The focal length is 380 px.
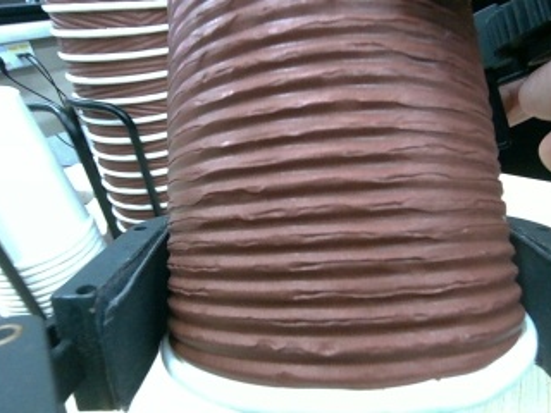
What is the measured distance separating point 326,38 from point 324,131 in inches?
0.63

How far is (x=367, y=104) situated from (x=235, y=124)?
2.3 cm

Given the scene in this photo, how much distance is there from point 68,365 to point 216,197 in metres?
0.037

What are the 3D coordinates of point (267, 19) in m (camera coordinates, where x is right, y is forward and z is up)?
(-0.001, 0.064, 0.032)

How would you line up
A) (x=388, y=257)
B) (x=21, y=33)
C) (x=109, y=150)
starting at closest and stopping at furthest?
1. (x=388, y=257)
2. (x=109, y=150)
3. (x=21, y=33)

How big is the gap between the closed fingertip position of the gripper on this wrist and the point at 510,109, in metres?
0.099

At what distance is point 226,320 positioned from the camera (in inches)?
2.47

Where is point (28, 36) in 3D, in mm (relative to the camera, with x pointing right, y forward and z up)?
(-845, 1344, 583)

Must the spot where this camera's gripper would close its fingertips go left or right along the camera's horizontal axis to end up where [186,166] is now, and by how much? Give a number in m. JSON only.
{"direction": "left", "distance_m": 0.036}

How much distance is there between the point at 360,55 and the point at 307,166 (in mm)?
21

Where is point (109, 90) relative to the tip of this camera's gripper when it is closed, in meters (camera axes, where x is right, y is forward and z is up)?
(-0.129, 0.145, 0.085)

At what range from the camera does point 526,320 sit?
71 millimetres

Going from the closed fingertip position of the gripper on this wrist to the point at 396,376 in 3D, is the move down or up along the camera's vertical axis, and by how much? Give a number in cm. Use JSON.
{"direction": "down", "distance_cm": 1.8}

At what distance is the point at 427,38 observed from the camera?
2.53 inches

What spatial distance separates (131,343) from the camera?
0.072 m

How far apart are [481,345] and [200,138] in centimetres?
6.2

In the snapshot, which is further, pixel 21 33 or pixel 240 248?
pixel 21 33

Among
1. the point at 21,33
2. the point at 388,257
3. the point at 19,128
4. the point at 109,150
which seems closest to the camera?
the point at 388,257

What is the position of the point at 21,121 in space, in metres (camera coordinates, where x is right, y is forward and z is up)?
(-0.139, 0.216, 0.047)

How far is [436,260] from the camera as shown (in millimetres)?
59

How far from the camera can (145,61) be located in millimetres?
252

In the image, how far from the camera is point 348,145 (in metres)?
0.060

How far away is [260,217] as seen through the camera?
6.1 cm

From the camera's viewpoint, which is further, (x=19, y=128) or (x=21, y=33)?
(x=21, y=33)

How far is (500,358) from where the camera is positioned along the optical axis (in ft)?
0.202
